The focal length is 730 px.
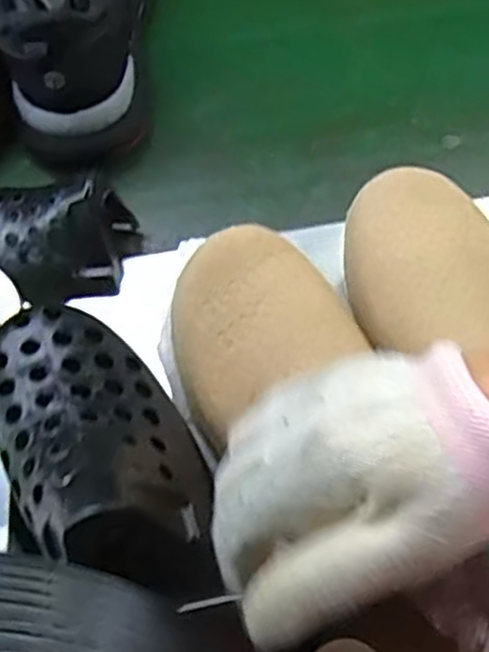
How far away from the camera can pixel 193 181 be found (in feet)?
1.905

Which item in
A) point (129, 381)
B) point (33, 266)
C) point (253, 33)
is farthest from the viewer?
point (253, 33)

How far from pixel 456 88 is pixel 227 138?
0.194 metres

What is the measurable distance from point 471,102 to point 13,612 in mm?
538

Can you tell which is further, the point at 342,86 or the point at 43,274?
the point at 342,86

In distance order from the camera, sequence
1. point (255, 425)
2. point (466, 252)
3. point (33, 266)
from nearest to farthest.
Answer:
point (255, 425)
point (466, 252)
point (33, 266)

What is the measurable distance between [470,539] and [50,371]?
0.216m

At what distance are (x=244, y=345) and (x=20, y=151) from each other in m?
0.290

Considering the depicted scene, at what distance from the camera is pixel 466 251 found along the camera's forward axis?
0.409 m

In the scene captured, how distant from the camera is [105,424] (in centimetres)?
33.7

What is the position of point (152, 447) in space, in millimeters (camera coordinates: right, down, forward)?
(-43, 57, 342)

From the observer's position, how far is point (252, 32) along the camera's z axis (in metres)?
0.634

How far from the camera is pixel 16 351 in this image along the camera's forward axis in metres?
0.361

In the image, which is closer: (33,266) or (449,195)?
(449,195)

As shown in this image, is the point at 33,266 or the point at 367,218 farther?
the point at 33,266

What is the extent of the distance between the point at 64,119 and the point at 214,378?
0.250 meters

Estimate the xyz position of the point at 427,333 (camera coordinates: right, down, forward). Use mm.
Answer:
(95, 4, 372)

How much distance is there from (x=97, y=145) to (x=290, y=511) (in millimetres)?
414

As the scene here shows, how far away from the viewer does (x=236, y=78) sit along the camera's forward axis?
61.8 cm

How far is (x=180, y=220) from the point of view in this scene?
57.2cm

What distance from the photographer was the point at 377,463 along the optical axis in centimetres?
22.3

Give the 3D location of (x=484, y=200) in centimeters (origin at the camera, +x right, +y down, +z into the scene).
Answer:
(18.0, -9.4, 54.4)

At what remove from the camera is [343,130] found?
591 millimetres
